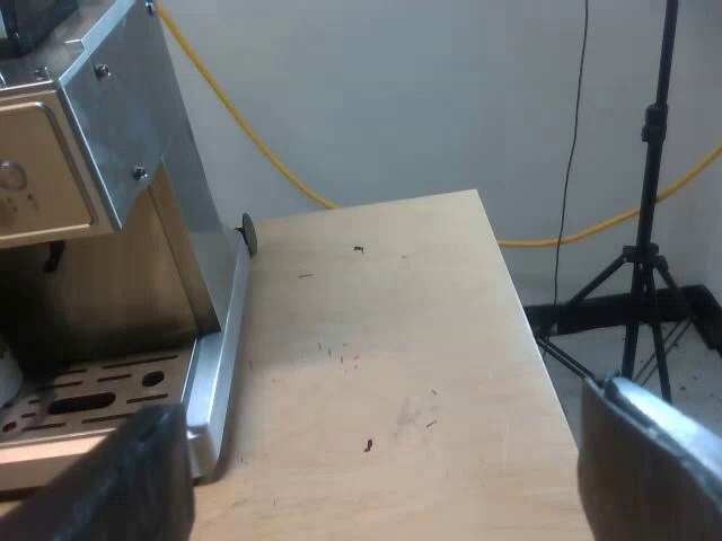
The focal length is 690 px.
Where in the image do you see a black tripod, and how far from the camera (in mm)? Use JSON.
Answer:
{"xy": [642, 271], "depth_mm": 1317}

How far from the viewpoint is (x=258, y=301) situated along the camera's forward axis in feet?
2.47

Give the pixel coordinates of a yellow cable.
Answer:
(260, 147)

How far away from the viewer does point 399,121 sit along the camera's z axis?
1245mm

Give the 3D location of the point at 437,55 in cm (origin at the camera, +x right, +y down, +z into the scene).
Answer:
(11.3, -38.8, 118.1)

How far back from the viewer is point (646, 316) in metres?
1.45

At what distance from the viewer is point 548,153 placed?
1.29m

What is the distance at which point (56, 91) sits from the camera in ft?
1.30

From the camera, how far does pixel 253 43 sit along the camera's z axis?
3.789ft

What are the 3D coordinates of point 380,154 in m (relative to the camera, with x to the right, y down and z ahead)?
(0.018, -0.239, 1.283)

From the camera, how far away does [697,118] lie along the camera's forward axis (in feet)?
4.44

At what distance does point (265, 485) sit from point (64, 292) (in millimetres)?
240

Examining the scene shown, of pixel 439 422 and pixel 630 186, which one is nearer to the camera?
pixel 439 422

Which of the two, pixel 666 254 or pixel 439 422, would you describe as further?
pixel 666 254

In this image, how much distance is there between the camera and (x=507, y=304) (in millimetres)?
694

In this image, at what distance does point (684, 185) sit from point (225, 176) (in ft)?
3.06

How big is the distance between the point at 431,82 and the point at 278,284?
23.39 inches

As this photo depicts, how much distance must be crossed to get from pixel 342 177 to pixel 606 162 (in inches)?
19.59
